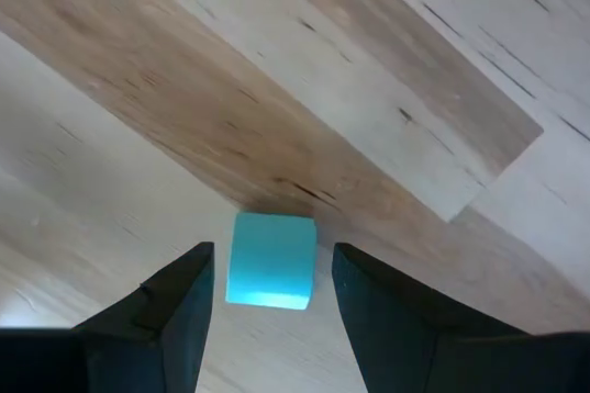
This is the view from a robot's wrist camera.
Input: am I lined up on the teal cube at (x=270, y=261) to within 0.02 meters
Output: Yes.
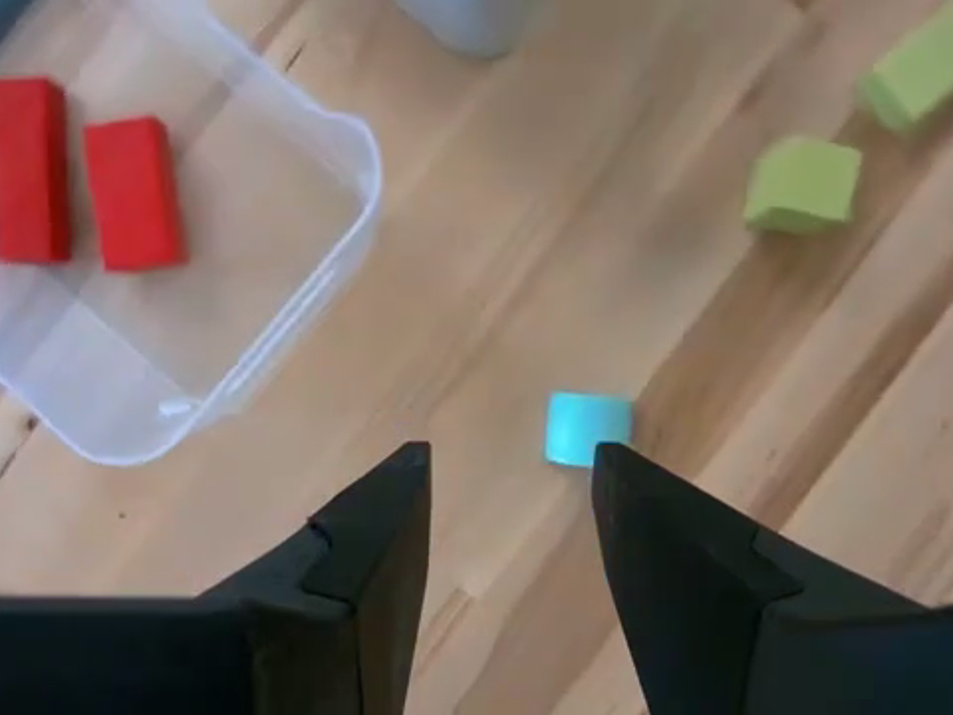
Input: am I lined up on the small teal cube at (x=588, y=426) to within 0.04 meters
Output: No.
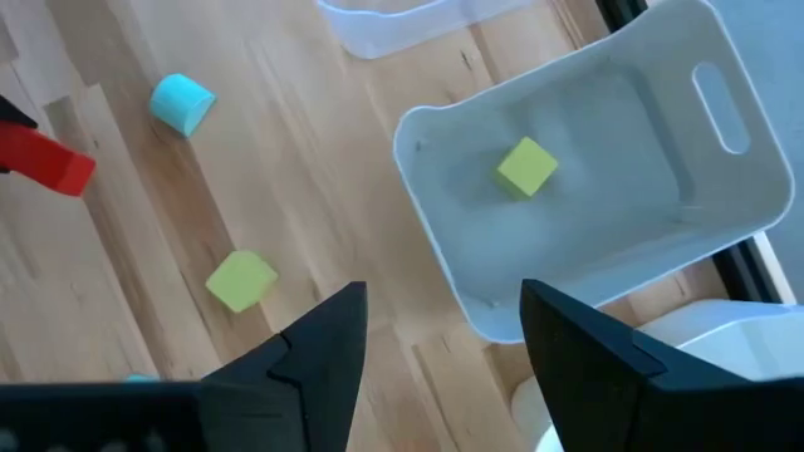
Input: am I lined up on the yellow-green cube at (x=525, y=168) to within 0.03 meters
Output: No.
